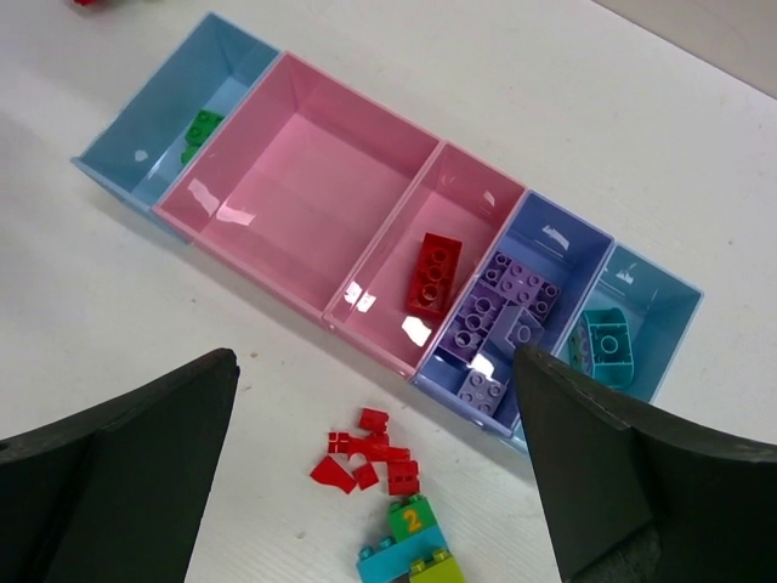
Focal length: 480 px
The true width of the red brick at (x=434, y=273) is 33 mm.
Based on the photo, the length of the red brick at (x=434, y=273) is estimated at 70 mm.
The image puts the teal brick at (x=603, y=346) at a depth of 372 mm.
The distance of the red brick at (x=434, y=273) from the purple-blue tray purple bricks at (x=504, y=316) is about 67 mm.
